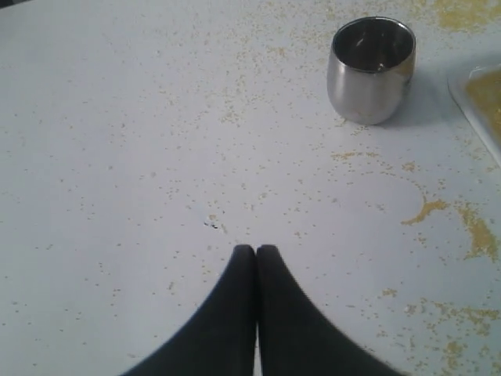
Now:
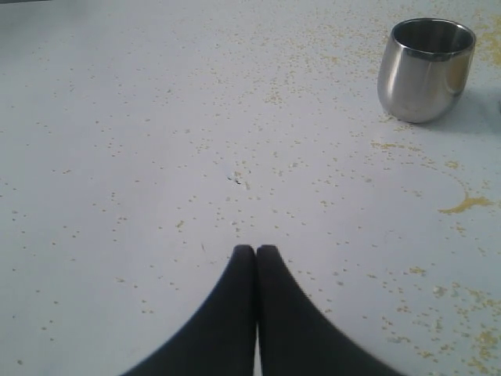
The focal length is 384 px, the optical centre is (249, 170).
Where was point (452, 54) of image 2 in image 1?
[394, 68]
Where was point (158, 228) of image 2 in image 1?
[151, 294]
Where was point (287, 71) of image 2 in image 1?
[237, 76]
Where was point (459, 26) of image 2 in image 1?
[400, 24]
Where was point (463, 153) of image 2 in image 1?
[417, 150]
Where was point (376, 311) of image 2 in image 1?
[359, 341]
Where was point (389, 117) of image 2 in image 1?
[344, 119]
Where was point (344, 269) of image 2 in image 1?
[326, 304]
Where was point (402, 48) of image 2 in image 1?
[344, 65]
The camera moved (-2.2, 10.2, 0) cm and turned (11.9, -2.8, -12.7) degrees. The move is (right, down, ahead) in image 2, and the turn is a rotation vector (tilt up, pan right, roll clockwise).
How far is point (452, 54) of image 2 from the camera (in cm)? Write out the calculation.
Same point in image 1: (394, 68)
Lens distortion: small
Without the rotation = (394, 68) rotated by (-11.9, 2.8, 12.7) degrees = (422, 184)
Shift in y = 184 - 54 = 130 px
Pixels from centre = 184 - 170 = 14 px
Depth = (focal length × move down - pixels from centre × move ahead) / shift = (384 × 10.2 - 14 × 0) / 130 = (3916.8 - 0) / 130 = 3916.8 / 130 = 30.1 cm
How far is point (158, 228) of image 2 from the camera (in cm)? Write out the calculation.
Same point in image 1: (151, 294)
Lens distortion: small
Without the rotation = (151, 294) rotated by (-11.9, 2.8, 12.7) degrees = (127, 361)
Shift in y = 361 - 228 = 133 px
Pixels from centre = 361 - 170 = 191 px
Depth = (focal length × move down - pixels from centre × move ahead) / shift = (384 × 10.2 - 191 × 0) / 133 = (3916.8 - 0) / 133 = 3916.8 / 133 = 29.4 cm
